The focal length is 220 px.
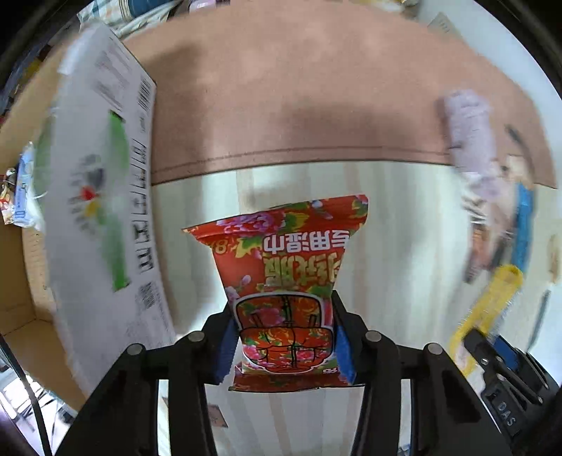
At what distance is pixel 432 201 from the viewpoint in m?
0.159

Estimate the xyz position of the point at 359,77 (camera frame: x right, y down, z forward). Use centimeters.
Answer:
(6.5, -13.6, 13.6)

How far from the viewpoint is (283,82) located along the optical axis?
5.17 inches

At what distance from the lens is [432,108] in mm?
146

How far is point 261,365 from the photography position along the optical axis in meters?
0.092

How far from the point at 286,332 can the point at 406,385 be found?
22.4 centimetres

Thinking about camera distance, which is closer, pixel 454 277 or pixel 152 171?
pixel 152 171

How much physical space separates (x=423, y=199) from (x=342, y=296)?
4.37 inches

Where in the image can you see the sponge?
[492, 301]

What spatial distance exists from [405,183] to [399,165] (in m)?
0.016

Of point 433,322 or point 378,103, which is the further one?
point 433,322

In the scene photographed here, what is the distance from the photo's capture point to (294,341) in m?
0.089

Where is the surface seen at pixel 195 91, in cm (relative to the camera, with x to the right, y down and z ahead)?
(-6.6, -11.1, 12.5)

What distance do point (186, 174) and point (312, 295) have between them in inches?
4.55

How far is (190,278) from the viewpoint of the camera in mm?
147

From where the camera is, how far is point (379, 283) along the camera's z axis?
0.539 ft

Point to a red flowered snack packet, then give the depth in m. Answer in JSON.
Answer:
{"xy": [281, 266], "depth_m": 0.084}

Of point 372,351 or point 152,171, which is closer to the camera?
point 372,351

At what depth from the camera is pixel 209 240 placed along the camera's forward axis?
0.280 ft
